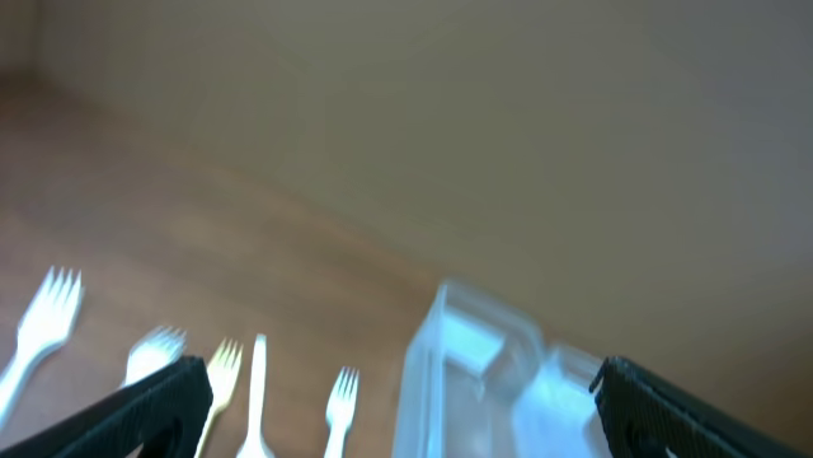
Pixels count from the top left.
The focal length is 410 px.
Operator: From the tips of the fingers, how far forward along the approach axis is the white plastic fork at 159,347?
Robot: 18.9 centimetres
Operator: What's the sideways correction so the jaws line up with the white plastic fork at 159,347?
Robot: left: 20.5 centimetres
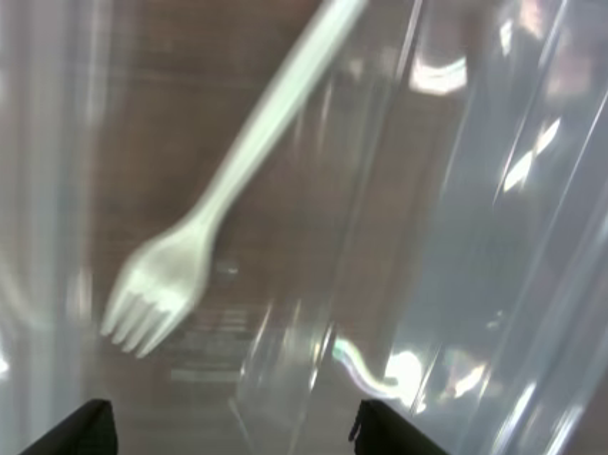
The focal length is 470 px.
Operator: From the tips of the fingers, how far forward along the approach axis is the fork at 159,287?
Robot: 10.1 centimetres
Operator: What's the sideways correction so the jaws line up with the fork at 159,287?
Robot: left: 3.4 centimetres
